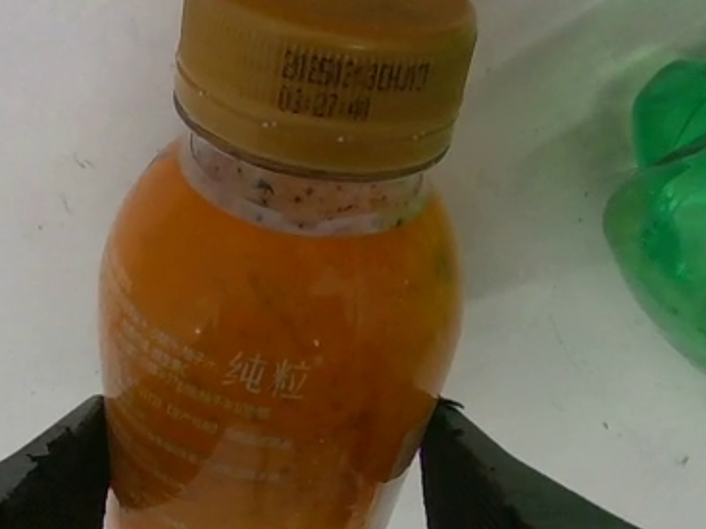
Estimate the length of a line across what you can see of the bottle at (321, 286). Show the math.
True size ~ 5.6 cm
Edge pixels: (100, 275), (460, 293)
Apparent size = sqrt((460 - 100)**2 + (293 - 275)**2) = 360 px
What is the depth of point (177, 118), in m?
0.149
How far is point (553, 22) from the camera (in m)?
0.125
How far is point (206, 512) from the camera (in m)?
0.122
